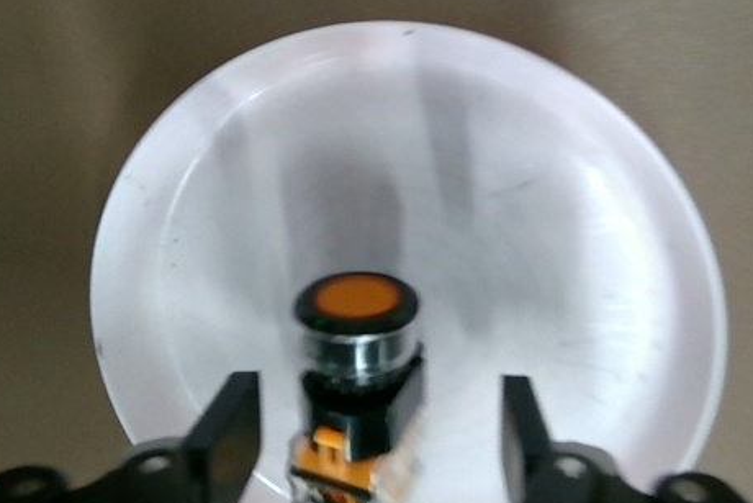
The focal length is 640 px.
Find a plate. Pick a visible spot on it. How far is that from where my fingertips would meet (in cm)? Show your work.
Where the fingertips would meet: pixel (384, 407), depth ≈ 16.4 cm
Plate: pixel (431, 156), depth ≈ 18.8 cm
Ahead = object depth − fingertip depth = 18.8 − 16.4 = 2.4 cm
Right of the fingertips ≈ 1.2 cm
Down from the fingertips ≈ -6.6 cm
Total distance = √(ahead² + right² + down²) = √(2.4² + 1.2² + (-6.6)²) = 7.1 cm
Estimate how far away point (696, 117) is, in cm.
18.0
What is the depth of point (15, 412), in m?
0.23
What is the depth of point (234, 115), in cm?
18.5
